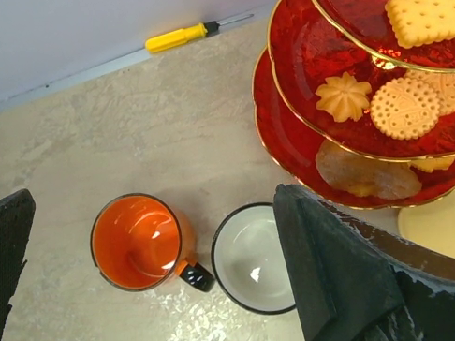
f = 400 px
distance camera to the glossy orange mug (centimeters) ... 45
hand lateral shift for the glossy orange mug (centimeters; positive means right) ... -3
